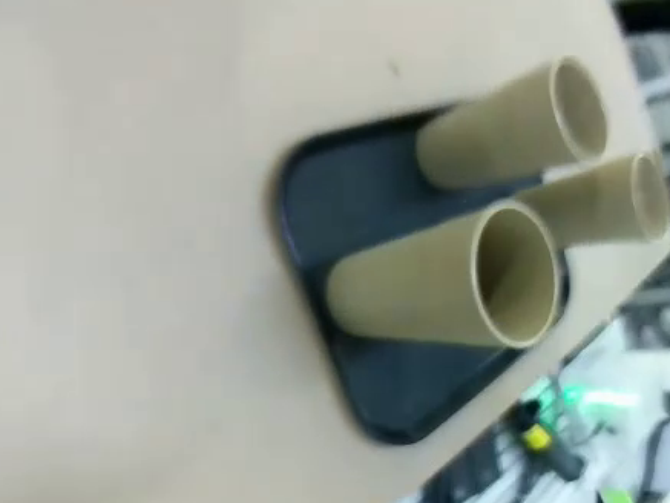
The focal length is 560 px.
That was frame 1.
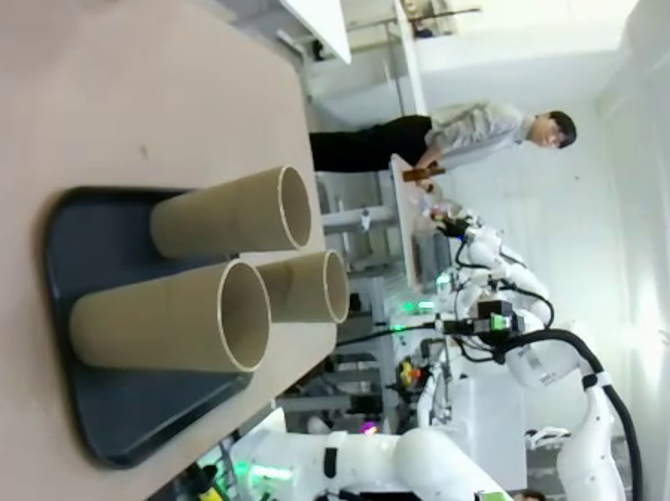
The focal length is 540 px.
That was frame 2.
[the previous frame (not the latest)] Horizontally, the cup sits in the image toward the right.
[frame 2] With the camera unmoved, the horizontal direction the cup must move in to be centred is right.
